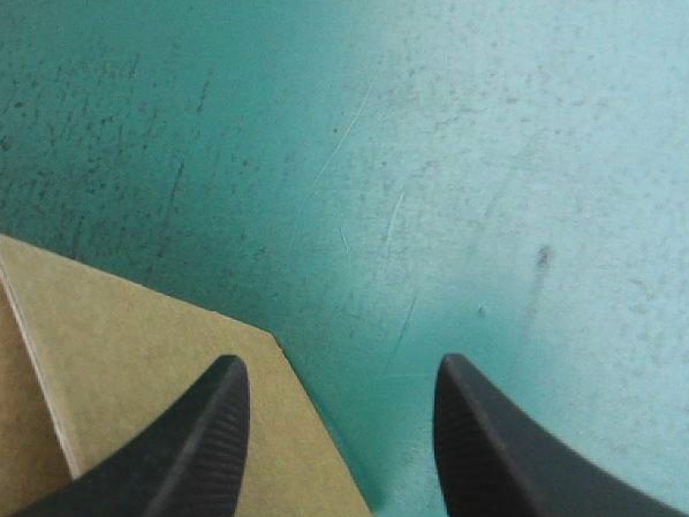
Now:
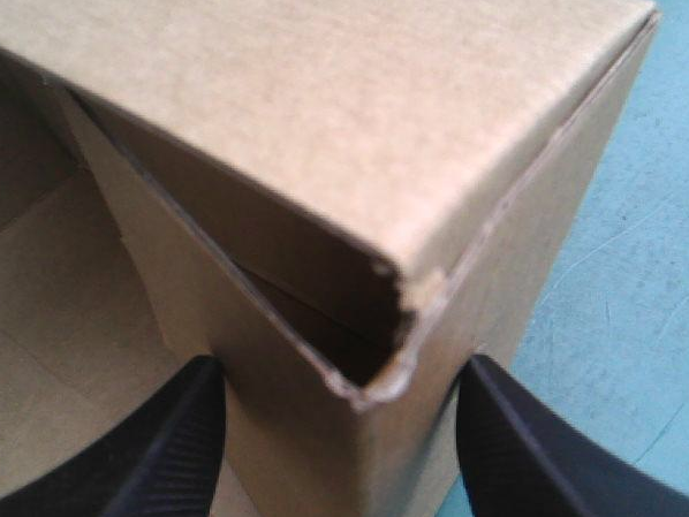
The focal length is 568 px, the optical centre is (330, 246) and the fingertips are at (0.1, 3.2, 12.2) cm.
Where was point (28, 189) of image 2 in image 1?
out of view
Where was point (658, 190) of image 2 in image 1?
[358, 85]
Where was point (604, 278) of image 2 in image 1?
[332, 203]
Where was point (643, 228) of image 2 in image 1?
[353, 135]
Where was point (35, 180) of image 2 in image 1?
out of view
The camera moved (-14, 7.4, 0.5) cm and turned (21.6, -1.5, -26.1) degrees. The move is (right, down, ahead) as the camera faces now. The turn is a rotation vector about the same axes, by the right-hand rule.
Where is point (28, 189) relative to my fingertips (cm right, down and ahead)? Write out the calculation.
Match in image 1: out of view, so can't triangulate
Depth by eye ~ 31.1 cm
Right of the camera = (x - centre x) * depth / focal length = (28 - 330) * 31.1 / 568 = -16.5 cm
Down from the camera = (y - centre y) * depth / focal length = (189 - 246) * 31.1 / 568 = -3.1 cm
From the fingertips = (right, down, depth) - fingertips = (-16.5, -3.1, 31.1) - (0.1, 3.2, 12.2) = (-16.6, -6.3, 18.9) cm
Would closing now pinch that exact spot? no
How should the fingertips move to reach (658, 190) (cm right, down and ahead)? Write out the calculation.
Match in image 1: (358, 85)
Lens distortion: small
With the camera's turn undone = (358, 85) rotated by (-21.6, 1.5, 26.1) degrees = (390, 327)
Disparity in x = 390 - 658 = -268 px
Pixels from centre = 390 - 330 = 60 px
Depth = (focal length * move right - pixels from centre * move ahead) / disparity = (568 * (-14) - 60 * 0.5) / (-268) = (-7952 - 30) / (-268) = -7982 / (-268) = 29.8 cm
Right of the camera ~ 17.0 cm
Down from the camera ~ -2.9 cm
From the fingertips = (right, down, depth) - fingertips = (17.0, -2.9, 29.8) - (0.1, 3.2, 12.2) = (16.9, -6.1, 17.6) cm
Would closing now pinch that exact spot? no
